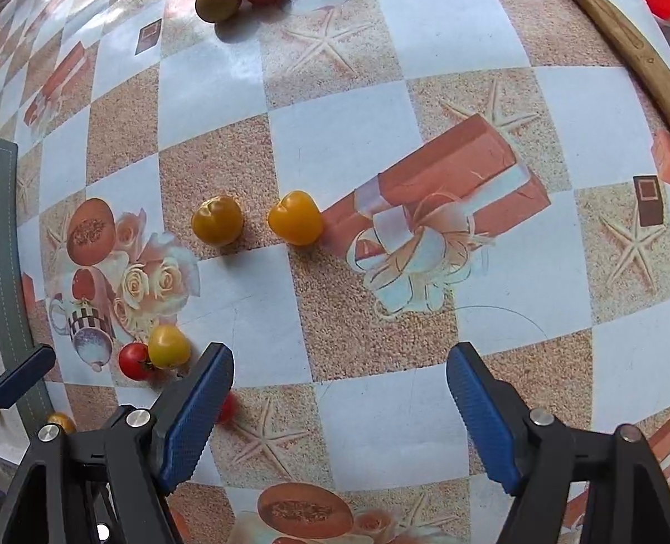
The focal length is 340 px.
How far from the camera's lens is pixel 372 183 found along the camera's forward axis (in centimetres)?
14.2

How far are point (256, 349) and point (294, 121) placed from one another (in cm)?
10.8

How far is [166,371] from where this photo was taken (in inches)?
6.51

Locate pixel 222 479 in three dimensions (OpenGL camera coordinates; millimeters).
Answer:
(-64, -119, -162)

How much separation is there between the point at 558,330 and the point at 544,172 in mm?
71

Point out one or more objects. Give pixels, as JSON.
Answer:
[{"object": "curved wooden stick", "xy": [626, 40]}]

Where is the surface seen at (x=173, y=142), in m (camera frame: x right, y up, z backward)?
(-0.087, 0.069, -0.160)

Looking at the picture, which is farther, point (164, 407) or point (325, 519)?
point (325, 519)

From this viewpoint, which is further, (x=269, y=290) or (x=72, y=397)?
(x=72, y=397)

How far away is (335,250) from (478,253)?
0.200ft

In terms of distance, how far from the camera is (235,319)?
0.156 meters

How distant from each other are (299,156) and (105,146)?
133mm

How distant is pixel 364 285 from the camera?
0.145m

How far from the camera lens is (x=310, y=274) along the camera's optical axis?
149 millimetres

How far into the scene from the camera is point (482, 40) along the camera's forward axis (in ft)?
0.423

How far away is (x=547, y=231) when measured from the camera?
129 mm

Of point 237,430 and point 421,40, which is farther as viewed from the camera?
point 237,430

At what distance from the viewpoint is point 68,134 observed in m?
0.178
